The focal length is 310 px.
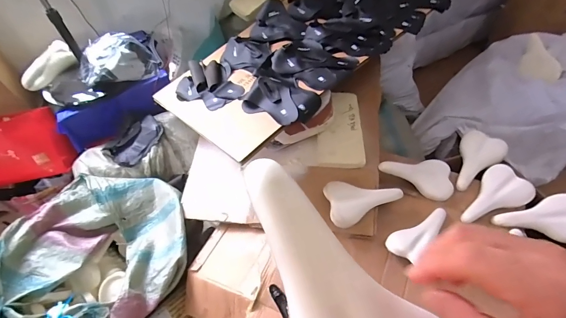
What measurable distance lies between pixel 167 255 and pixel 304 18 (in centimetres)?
118.6

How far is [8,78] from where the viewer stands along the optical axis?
140.4cm

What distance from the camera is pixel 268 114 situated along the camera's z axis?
3.334 feet

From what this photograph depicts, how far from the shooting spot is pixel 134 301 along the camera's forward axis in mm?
952

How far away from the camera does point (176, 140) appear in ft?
4.629

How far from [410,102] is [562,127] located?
666mm

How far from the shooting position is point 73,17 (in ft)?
4.708

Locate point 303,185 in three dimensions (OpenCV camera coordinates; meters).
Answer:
(0.076, 0.098, 1.151)

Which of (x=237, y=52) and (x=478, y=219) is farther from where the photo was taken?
(x=237, y=52)

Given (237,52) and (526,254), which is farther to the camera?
(237,52)

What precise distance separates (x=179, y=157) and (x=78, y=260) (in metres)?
0.540

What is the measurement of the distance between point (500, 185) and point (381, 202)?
425 millimetres

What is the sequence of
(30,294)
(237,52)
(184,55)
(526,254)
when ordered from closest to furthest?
(526,254) → (30,294) → (237,52) → (184,55)

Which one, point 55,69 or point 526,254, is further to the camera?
point 55,69

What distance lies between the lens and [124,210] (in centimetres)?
124.0

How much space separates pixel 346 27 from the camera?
1302mm

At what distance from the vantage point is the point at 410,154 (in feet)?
4.561

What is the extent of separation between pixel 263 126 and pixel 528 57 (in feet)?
4.408

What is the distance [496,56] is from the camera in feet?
5.393

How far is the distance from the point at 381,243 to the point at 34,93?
167.4 centimetres

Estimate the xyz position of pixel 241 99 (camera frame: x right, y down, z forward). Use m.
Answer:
(-0.146, -0.210, 1.112)

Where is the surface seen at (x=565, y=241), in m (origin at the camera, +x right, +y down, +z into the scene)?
(0.907, 0.265, 1.006)

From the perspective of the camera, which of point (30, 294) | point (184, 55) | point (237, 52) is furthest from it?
point (184, 55)
